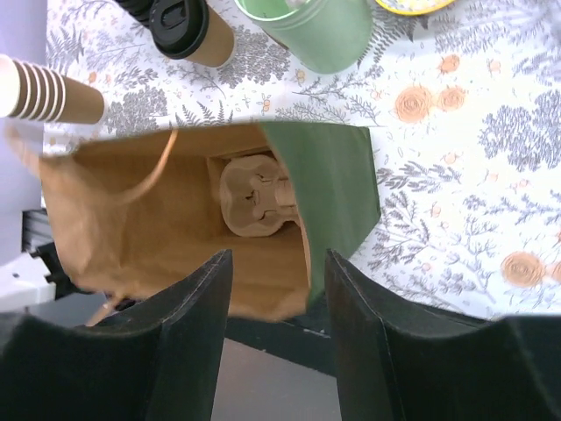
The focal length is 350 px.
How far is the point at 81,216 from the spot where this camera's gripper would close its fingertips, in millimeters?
223

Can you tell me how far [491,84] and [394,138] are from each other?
11.4cm

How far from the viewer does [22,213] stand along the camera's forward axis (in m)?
0.755

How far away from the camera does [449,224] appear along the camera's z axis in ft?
1.303

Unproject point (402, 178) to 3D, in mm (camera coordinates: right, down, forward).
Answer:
(148, -43, 416)

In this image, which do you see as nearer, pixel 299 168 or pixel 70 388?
pixel 70 388

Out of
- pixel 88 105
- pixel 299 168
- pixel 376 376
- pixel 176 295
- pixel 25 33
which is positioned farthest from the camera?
pixel 25 33

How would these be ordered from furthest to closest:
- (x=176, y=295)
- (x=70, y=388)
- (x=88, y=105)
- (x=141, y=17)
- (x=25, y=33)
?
(x=25, y=33) > (x=88, y=105) > (x=141, y=17) > (x=176, y=295) > (x=70, y=388)

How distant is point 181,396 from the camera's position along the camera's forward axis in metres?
0.075

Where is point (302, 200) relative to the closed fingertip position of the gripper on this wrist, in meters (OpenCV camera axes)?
(0.015, -0.028, 0.062)

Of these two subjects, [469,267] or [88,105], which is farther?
[88,105]

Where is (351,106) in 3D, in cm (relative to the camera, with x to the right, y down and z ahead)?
(9.0, -13.7, 43.7)

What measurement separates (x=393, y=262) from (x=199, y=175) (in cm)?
27.1

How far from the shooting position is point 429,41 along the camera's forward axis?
393 mm

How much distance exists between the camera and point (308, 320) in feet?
1.583

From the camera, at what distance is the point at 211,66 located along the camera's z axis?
50.3 centimetres

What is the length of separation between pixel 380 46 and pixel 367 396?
43.2cm

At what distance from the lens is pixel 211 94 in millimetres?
529

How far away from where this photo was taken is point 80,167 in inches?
11.63

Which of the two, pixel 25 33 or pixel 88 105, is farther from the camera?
pixel 25 33

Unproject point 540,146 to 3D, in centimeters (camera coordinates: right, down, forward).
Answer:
(27.1, -7.0, 35.5)

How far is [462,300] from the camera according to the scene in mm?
396

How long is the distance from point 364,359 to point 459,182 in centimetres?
36.8

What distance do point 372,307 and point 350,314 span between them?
0.035ft

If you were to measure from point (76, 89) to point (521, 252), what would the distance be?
26.86 inches

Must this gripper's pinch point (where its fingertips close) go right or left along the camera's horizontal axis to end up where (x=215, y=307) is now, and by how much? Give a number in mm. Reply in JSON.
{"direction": "left", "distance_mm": 20}

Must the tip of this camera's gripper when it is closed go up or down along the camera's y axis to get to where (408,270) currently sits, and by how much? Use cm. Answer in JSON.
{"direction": "down", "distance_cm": 5.0}
